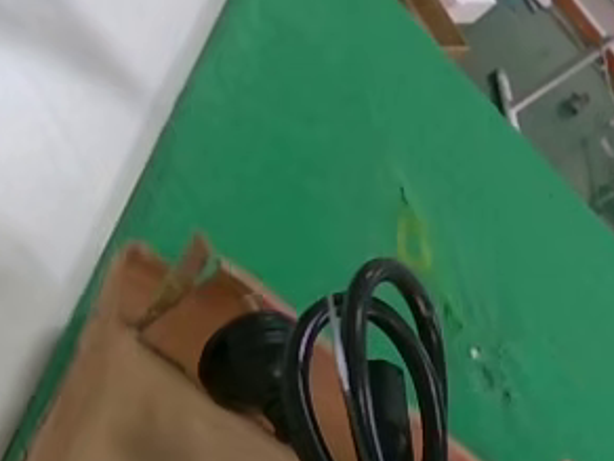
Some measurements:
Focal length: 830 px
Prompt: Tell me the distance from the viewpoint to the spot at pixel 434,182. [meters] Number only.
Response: 0.593

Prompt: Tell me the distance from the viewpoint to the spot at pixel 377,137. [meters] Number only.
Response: 0.565

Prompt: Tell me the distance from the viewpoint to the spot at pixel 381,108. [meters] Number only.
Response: 0.595

